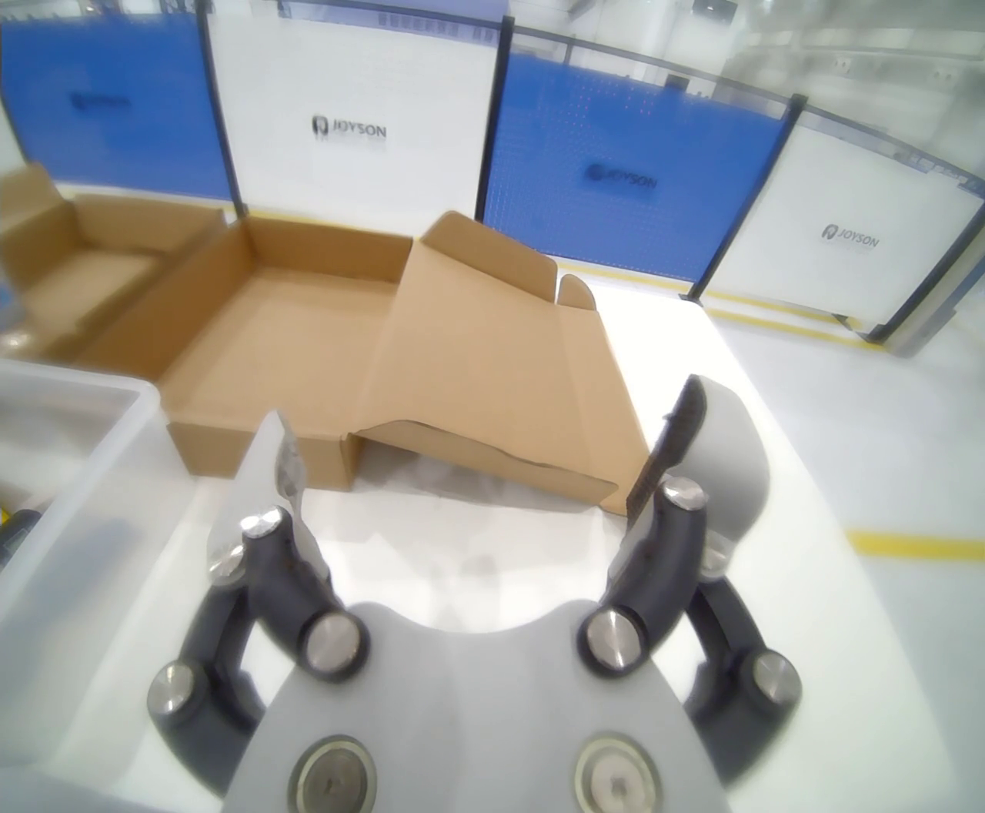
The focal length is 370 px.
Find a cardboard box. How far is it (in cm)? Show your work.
Position in the image: (442, 346)
Edges: (110, 326), (618, 369)
Apparent size = √((618 - 110)² + (369 - 326)²) = 510 px
True size ≈ 49.3 cm
Distance = focal length · true size / apparent size = 370 · 49.3 / 510 = 35.8 cm
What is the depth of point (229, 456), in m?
0.26
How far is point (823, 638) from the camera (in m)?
0.26
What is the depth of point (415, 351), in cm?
32.1
